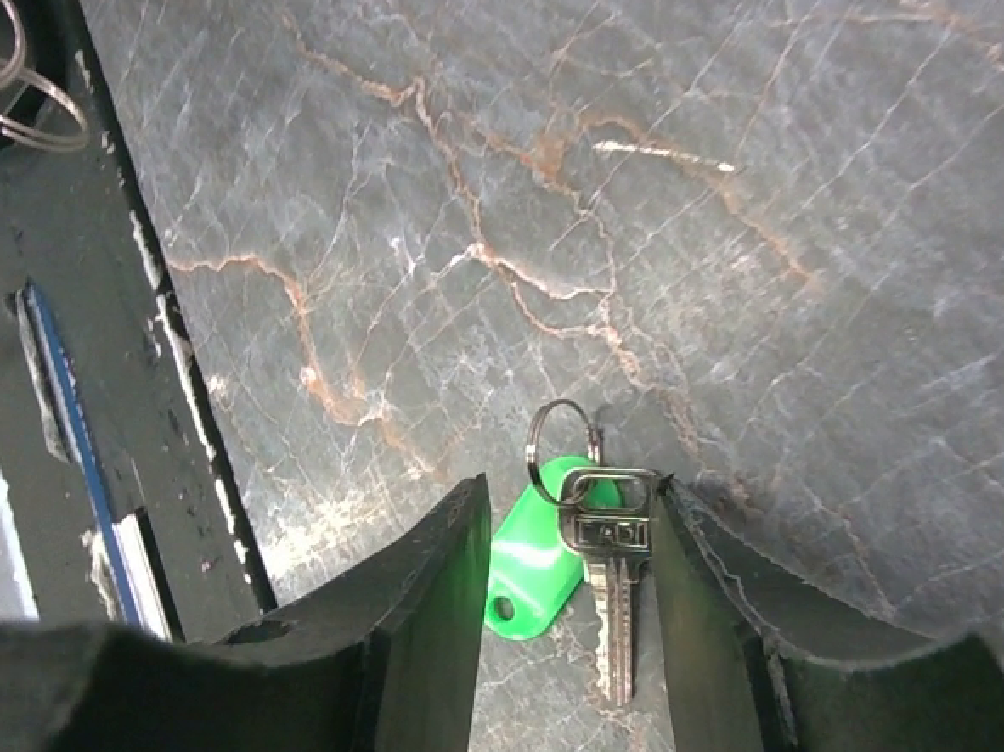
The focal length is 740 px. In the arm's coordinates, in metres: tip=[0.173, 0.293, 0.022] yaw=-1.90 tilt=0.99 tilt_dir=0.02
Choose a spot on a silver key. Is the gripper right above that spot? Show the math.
Silver key: pixel (603, 530)
Where the gripper would land: (586, 489)
Offset right in the image ≈ 0.003 m
Offset up in the image ≈ -0.009 m
Image right, in the arm's axes = (cos(yaw), sin(yaw)) = (cos(-1.90), sin(-1.90)) = (-0.323, -0.946)
Image up, in the arm's axes = (-sin(yaw), cos(yaw)) = (0.946, -0.323)
Move = offset right × image right + offset up × image up = 0.003 × (-0.323, -0.946) + (-0.009) × (0.946, -0.323) = (-0.009, 0.000) m
Goal = tip + move = (0.173, 0.293) + (-0.009, 0.000) = (0.164, 0.293) m
Distance to move = √((-0.009)² + 0.000²) = 0.009 m
Lined up (within 0.02 m)? 0.009 < 0.02, so yes
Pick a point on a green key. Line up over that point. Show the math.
Green key: pixel (537, 569)
Where the gripper would land: (586, 489)
Offset right in the image ≈ -0.012 m
Offset up in the image ≈ -0.018 m
Image right, in the arm's axes = (cos(yaw), sin(yaw)) = (cos(-1.90), sin(-1.90)) = (-0.323, -0.946)
Image up, in the arm's axes = (-sin(yaw), cos(yaw)) = (0.946, -0.323)
Move = offset right × image right + offset up × image up = -0.012 × (-0.323, -0.946) + (-0.018) × (0.946, -0.323) = (-0.013, 0.017) m
Goal = tip + move = (0.173, 0.293) + (-0.013, 0.017) = (0.160, 0.310) m
Distance to move = √((-0.013)² + 0.017²) = 0.021 m
Lined up before moving (within 0.02 m)? 0.021 ≥ 0.02, so no
